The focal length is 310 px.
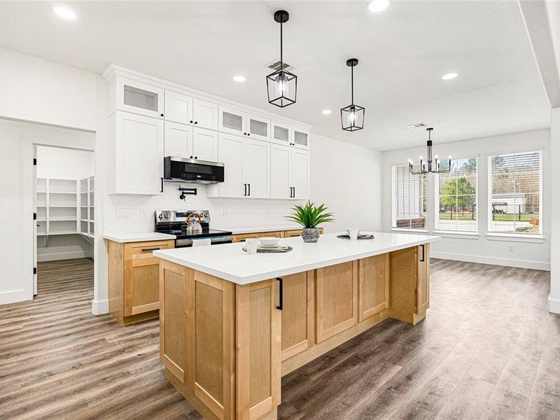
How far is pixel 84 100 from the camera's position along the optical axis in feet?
11.5

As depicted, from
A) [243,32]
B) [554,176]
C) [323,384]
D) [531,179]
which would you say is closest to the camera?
[323,384]

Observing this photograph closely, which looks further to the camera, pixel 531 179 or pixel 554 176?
pixel 531 179

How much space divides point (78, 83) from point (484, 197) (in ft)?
24.5

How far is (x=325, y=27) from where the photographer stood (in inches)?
104

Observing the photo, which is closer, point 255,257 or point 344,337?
point 255,257

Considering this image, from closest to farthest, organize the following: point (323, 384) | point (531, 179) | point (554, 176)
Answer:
point (323, 384), point (554, 176), point (531, 179)

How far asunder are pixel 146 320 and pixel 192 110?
2.59 m

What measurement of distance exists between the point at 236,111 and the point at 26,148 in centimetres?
287

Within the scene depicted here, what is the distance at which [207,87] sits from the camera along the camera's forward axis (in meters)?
3.95

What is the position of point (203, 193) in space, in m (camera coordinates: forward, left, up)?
(4.51, 1.11, 0.24)

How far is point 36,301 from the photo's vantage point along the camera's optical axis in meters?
4.01

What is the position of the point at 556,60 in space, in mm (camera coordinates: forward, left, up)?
(2603, -2271, 1227)

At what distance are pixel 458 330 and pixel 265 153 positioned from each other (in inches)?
136

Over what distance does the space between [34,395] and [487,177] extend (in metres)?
7.84

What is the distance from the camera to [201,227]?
405cm

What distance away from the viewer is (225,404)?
162cm

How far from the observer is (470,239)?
274 inches

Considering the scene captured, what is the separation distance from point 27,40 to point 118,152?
1232mm

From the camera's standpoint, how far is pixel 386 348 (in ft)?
8.88

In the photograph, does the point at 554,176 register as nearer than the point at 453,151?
Yes

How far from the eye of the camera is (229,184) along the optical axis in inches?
179

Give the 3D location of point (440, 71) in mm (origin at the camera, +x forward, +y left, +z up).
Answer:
(3478, -1769, 1531)
